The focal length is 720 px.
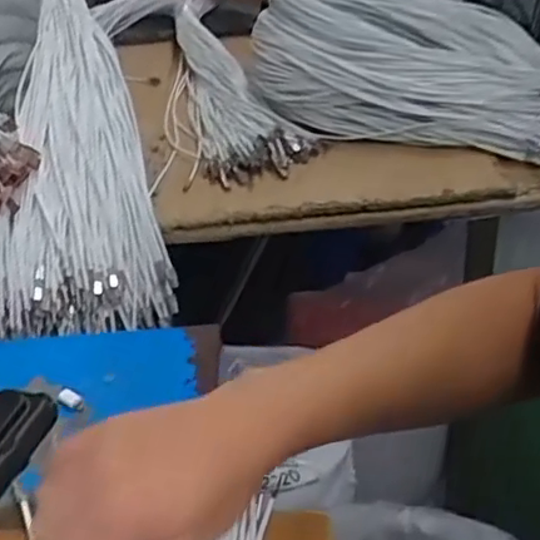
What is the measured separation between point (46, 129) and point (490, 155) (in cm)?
48.7

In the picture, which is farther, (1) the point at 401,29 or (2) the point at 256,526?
(1) the point at 401,29

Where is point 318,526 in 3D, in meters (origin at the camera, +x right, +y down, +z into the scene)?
(0.030, 0.157, 0.439)

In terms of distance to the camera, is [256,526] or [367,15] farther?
[367,15]

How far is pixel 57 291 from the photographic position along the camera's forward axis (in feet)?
2.276

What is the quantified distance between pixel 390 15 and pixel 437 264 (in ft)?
1.112

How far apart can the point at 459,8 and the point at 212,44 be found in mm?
363

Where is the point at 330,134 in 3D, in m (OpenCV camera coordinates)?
(0.074, -0.166, 0.896)

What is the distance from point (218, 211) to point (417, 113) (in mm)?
266

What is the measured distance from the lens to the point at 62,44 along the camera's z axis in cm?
82.5

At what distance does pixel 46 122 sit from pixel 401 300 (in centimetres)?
55.0

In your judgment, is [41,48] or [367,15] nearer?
[41,48]

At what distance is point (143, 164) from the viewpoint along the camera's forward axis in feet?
2.709

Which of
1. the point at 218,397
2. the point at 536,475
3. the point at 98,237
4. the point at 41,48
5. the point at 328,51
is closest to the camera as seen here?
the point at 218,397

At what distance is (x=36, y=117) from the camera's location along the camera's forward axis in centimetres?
74.9

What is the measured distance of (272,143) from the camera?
2.797ft

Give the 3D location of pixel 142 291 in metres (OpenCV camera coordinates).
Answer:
(-0.134, 0.022, 0.759)

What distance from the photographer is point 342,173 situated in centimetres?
86.5

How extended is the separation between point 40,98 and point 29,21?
248mm

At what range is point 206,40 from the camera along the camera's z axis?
1114mm

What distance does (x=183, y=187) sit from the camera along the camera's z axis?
32.46 inches

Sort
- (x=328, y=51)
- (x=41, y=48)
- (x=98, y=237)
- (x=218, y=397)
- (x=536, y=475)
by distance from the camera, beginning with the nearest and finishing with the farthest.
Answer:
(x=218, y=397) < (x=98, y=237) < (x=41, y=48) < (x=328, y=51) < (x=536, y=475)

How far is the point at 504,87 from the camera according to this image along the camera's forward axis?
2.791ft
